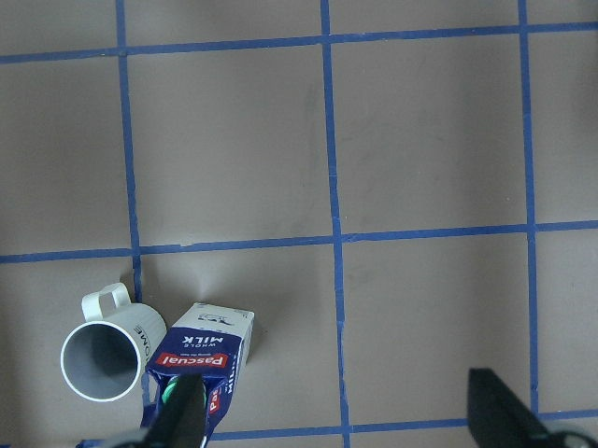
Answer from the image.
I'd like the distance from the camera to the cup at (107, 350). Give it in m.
0.516 m
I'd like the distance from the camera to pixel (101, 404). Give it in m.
0.541 m
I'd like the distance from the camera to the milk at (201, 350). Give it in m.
0.388 m
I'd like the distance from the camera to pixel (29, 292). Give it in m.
0.532 m
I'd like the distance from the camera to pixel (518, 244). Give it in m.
0.533 m
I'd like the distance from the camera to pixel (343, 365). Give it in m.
0.539 m
